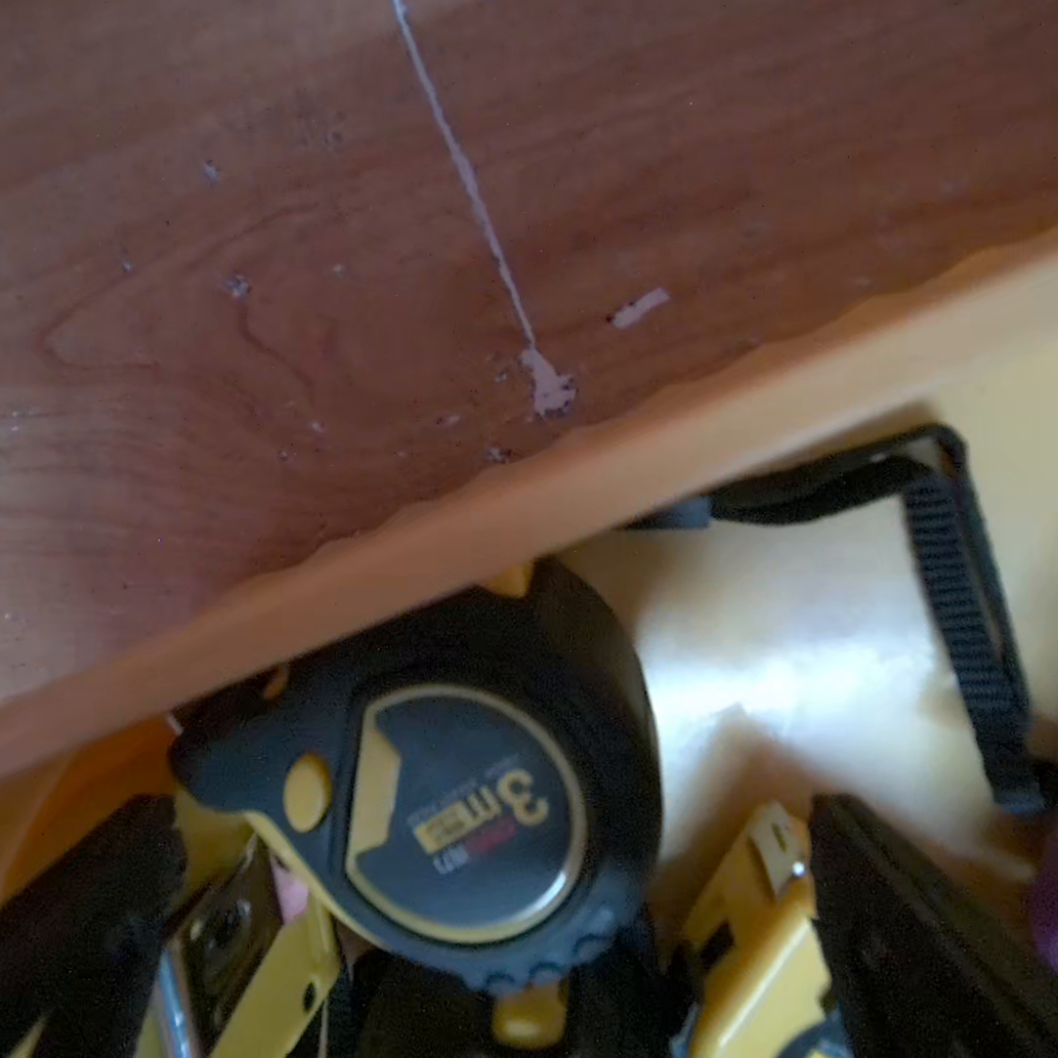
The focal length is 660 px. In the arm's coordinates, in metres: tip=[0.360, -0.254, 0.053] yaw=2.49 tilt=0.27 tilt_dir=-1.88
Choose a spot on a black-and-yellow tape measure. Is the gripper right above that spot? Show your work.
Black-and-yellow tape measure: at (475, 797)
Spot straight below the gripper: (476, 828)
Offset right in the picture ~ 0.000 m
Offset up in the picture ~ 0.008 m
Picture right, in the arm's axes = (cos(yaw), sin(yaw)) = (cos(2.49), sin(2.49)) = (-0.795, 0.606)
Picture up, in the arm's axes = (-sin(yaw), cos(yaw)) = (-0.606, -0.795)
Move = offset right * picture right + offset up * picture up = 0.000 * (-0.795, 0.606) + 0.008 * (-0.606, -0.795) = (-0.005, -0.006) m
New position = tip + move = (0.360, -0.254) + (-0.005, -0.006) = (0.355, -0.260) m
Distance to move = sqrt((-0.005)**2 + (-0.006)**2) = 0.008 m
Lined up (within 0.02 m)? 0.008 < 0.02, so yes
